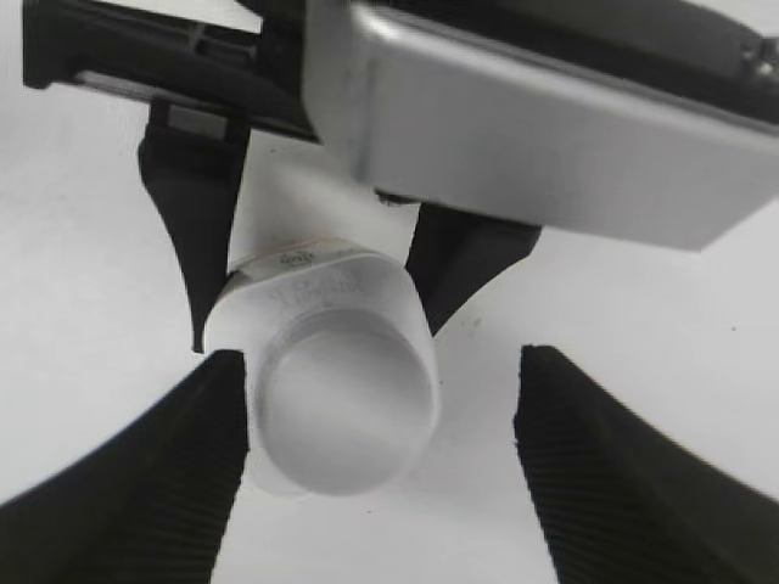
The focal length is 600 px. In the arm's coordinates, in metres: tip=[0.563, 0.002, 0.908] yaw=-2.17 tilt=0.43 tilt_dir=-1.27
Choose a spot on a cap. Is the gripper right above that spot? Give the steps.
Cap: pixel (346, 403)
Where the gripper would land: (372, 381)
Gap right in the picture ≈ -0.007 m
Gap up in the picture ≈ -0.005 m
Picture right, in the arm's axes = (cos(yaw), sin(yaw)) = (cos(-2.17), sin(-2.17)) = (-0.564, -0.826)
Picture up, in the arm's axes = (-sin(yaw), cos(yaw)) = (0.826, -0.564)
Move = gap right × picture right + gap up × picture up = -0.007 × (-0.564, -0.826) + (-0.005) × (0.826, -0.564) = (0.000, 0.009) m
New position = tip + move = (0.563, 0.002) + (0.000, 0.009) = (0.563, 0.011) m
Length of the move = √(0.000² + 0.009²) = 0.009 m
Lined up (within 0.02 m)? 0.009 < 0.02, so yes
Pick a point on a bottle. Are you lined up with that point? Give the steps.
Bottle: pixel (312, 292)
Where the gripper would land: (372, 381)
Gap right in the picture ≈ -0.009 m
Gap up in the picture ≈ 0.017 m
Picture right, in the arm's axes = (cos(yaw), sin(yaw)) = (cos(-2.17), sin(-2.17)) = (-0.564, -0.826)
Picture up, in the arm's axes = (-sin(yaw), cos(yaw)) = (0.826, -0.564)
Move = gap right × picture right + gap up × picture up = -0.009 × (-0.564, -0.826) + 0.017 × (0.826, -0.564) = (0.019, -0.002) m
New position = tip + move = (0.563, 0.002) + (0.019, -0.002) = (0.582, 0.000) m
Length of the move = √(0.019² + (-0.002)²) = 0.019 m
Lined up (within 0.02 m)? 0.019 < 0.02, so yes
